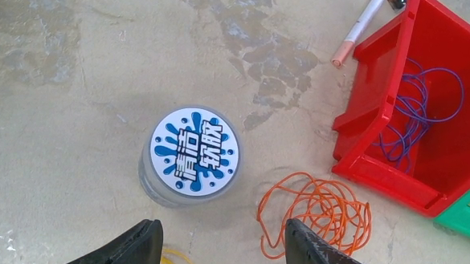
Of the round printed lid and the red bin, the lower depth value goes to the round printed lid.
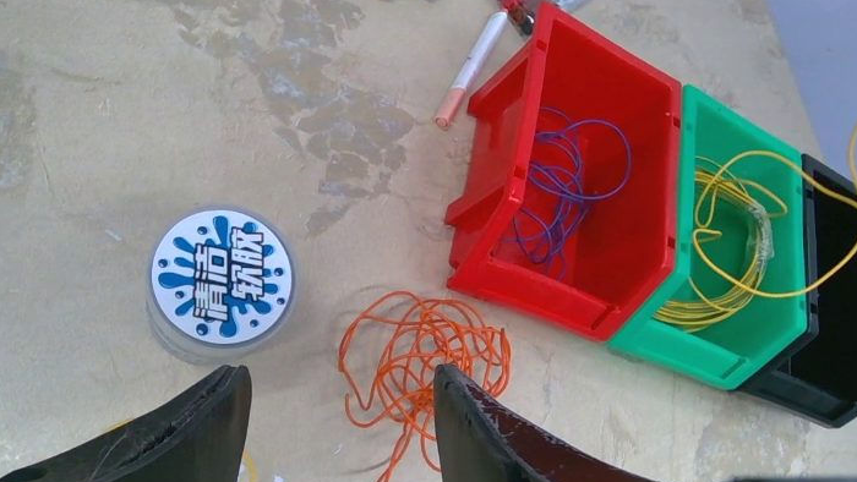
Of the red bin and the round printed lid, the lower depth value goes to the round printed lid.
